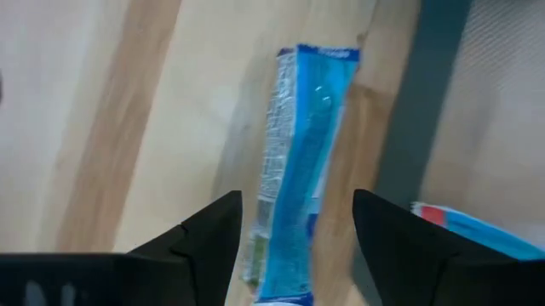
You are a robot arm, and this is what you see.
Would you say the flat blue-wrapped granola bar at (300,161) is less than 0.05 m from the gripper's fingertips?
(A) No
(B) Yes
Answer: B
